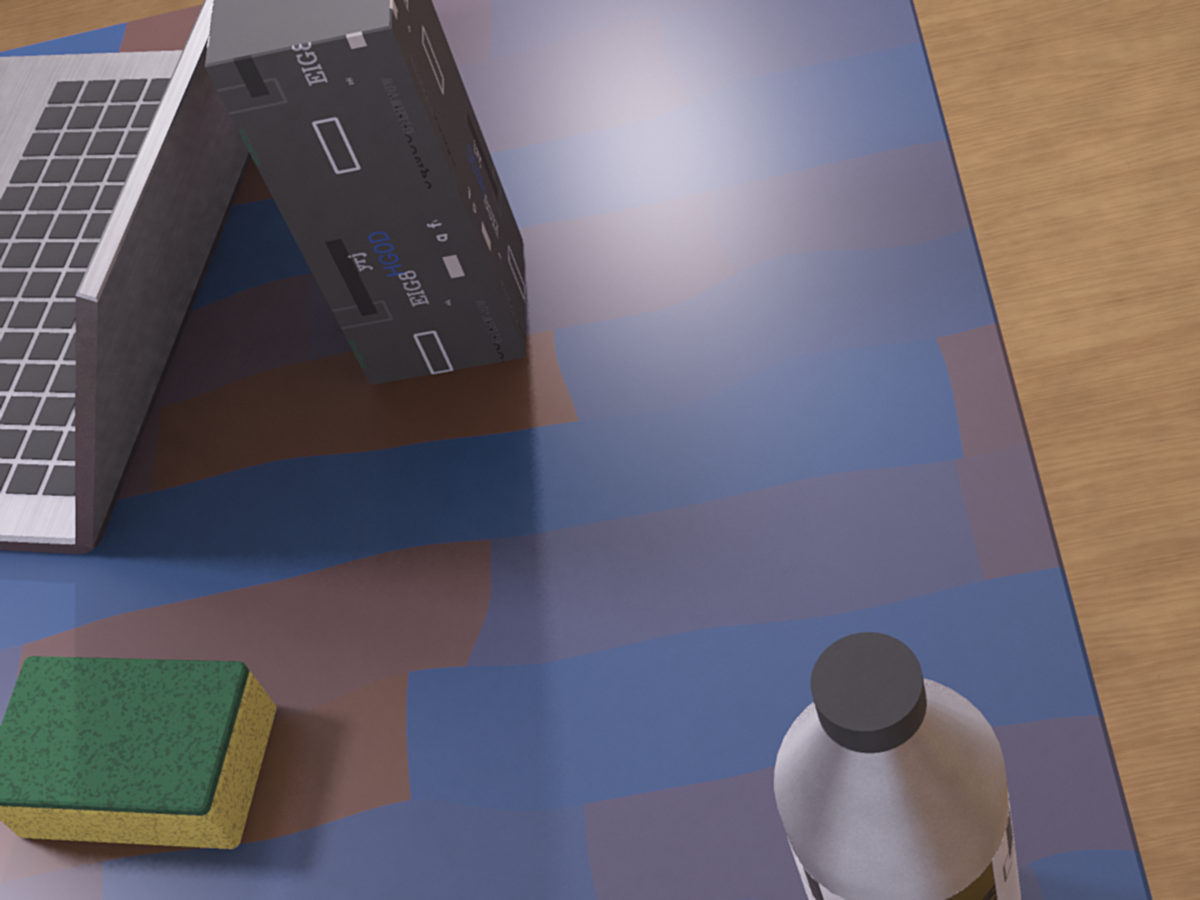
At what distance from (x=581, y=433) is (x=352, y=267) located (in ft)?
0.40

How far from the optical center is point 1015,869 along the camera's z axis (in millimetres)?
594

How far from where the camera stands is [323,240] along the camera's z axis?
789 mm

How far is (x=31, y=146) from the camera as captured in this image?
1.00 m

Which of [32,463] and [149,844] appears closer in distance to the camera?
[149,844]

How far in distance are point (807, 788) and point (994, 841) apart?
0.06m

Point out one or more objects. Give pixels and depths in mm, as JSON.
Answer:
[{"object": "sponge", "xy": [132, 750], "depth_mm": 735}, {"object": "bottle", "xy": [893, 784], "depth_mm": 523}]

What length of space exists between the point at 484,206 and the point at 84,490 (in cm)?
20.6

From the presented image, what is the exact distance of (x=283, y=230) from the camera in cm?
93.9

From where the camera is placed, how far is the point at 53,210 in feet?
3.17

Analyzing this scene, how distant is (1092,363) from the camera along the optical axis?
6.005 feet

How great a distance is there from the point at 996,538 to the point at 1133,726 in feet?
3.05

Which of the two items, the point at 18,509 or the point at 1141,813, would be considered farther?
the point at 1141,813

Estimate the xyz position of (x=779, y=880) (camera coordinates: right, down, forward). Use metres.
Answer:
(0.064, 0.154, 0.686)

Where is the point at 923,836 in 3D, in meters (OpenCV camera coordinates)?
(0.090, 0.107, 0.531)

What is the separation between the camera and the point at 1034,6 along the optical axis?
212.7 centimetres

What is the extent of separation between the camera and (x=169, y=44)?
1045 mm

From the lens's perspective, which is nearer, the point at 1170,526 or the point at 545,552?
the point at 545,552
